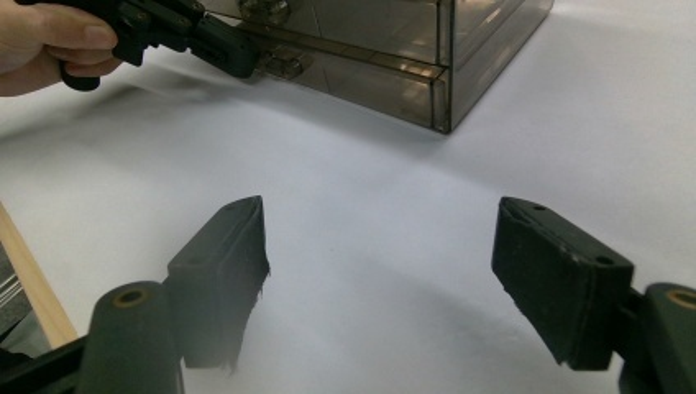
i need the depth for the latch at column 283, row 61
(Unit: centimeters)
23.1 cm
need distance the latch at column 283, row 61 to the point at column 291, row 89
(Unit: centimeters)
1.8 cm
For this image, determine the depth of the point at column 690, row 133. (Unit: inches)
6.0 in
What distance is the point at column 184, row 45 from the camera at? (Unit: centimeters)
22.0 cm
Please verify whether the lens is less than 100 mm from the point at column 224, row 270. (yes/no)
yes
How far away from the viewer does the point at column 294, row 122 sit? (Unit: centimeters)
21.5 cm
